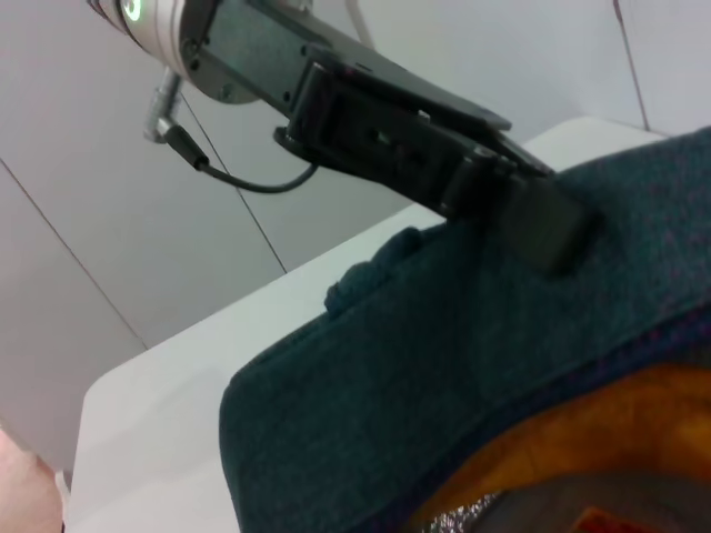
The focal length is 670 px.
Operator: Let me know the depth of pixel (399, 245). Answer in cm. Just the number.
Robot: 23.5
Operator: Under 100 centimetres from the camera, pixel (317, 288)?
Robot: Yes
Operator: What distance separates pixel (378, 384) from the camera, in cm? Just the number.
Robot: 22.3
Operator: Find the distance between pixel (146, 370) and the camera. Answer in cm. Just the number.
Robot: 61.7
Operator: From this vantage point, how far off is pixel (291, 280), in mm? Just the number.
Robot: 655
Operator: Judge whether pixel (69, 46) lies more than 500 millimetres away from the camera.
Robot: Yes
